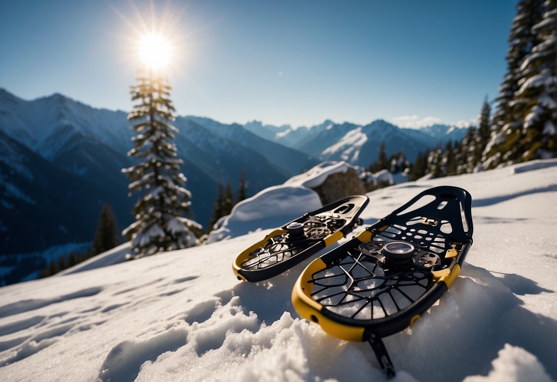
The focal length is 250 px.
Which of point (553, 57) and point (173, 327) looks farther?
point (553, 57)

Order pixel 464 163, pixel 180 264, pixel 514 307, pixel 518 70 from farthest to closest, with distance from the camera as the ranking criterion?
1. pixel 464 163
2. pixel 518 70
3. pixel 180 264
4. pixel 514 307

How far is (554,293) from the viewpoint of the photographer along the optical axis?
1.53 metres

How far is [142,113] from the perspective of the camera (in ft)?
40.6

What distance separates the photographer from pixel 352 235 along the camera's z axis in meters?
3.36

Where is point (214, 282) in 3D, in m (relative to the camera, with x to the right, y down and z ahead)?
(-0.73, 1.04, 2.85)

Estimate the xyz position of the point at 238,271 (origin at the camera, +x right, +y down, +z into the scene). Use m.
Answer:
(-0.36, 0.72, 2.27)

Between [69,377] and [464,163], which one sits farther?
[464,163]

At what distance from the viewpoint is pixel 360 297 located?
158 cm

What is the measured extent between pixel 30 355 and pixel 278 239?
8.94 ft

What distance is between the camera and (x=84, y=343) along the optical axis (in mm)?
2387

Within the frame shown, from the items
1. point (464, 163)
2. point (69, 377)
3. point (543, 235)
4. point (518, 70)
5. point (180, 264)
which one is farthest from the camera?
point (464, 163)

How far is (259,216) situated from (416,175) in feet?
166

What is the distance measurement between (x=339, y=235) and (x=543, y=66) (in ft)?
53.3

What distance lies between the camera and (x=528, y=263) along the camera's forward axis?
203 cm

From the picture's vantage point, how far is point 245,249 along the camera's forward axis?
261 cm

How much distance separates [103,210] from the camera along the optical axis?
32.7 metres

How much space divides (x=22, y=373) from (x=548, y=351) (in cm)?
357

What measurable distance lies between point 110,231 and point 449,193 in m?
38.0

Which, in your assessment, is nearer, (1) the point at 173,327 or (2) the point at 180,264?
(1) the point at 173,327

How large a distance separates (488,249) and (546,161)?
24.4ft

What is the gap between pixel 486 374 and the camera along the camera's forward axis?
109 centimetres

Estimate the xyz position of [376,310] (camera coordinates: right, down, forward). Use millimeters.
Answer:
(631, 768, 1613)
